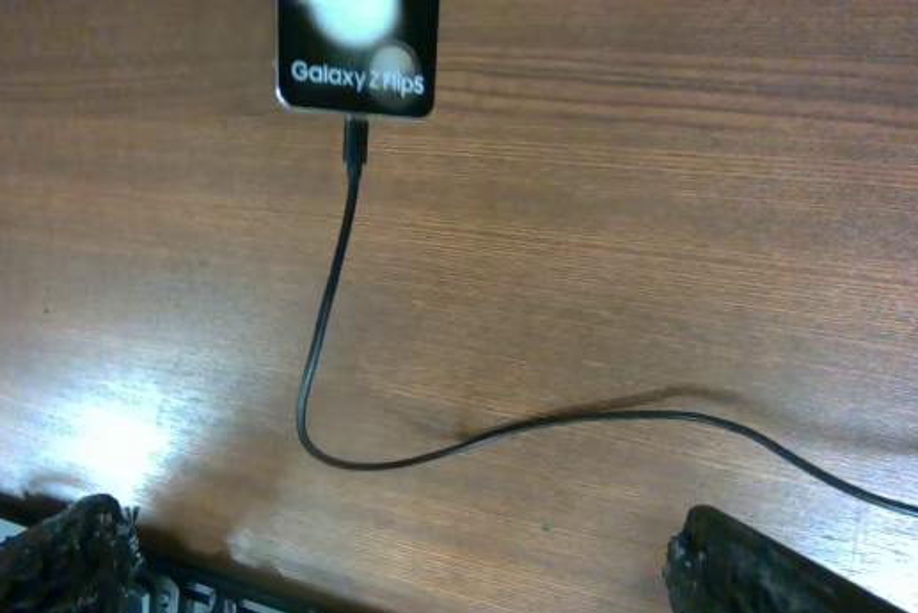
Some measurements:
Q: Is the phone beyond where the jaws end up after a 28 cm advance along their pointing direction? Write 1 for yes and 0 for no.
A: 0
Q: You're trying to reach the phone. Move left or right?
A: Left
Q: In the wrist camera's image, what's the vertical gap between the phone and the gripper's pointing direction?
A: Up 7.6 cm
